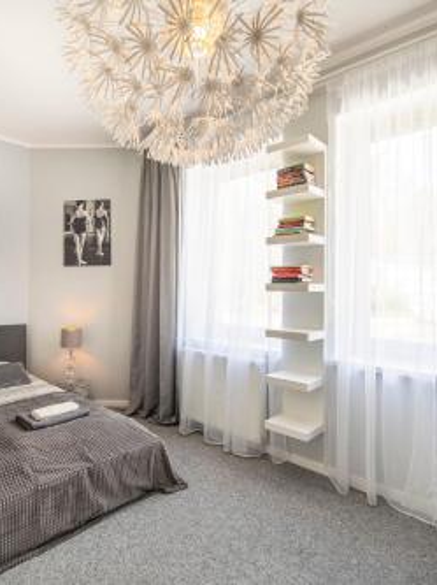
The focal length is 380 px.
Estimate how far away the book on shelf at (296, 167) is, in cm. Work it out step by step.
Opposite edges: (277, 170), (314, 170)
Actual span ≈ 25.4 cm
Span in pixels = 314 - 277 = 37 px
Distance = focal length × actual span / span in pixels = 380 × 25.4 / 37 = 260.9 cm
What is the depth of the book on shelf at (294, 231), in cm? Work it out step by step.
Opposite edges: (274, 232), (314, 230)
Actual span ≈ 26.8 cm
Span in pixels = √((314 - 274)² + (232 - 230)²) = 40 px
Distance = focal length × actual span / span in pixels = 380 × 26.8 / 40 = 254.6 cm
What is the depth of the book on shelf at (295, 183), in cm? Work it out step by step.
Opposite edges: (276, 184), (314, 179)
Actual span ≈ 26.1 cm
Span in pixels = √((314 - 276)² + (184 - 179)²) = 38 px
Distance = focal length × actual span / span in pixels = 380 × 26.1 / 38 = 261.0 cm
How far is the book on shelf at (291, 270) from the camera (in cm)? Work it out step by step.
Opposite edges: (270, 269), (311, 269)
Actual span ≈ 28.3 cm
Span in pixels = 311 - 270 = 41 px
Distance = focal length × actual span / span in pixels = 380 × 28.3 / 41 = 262.3 cm
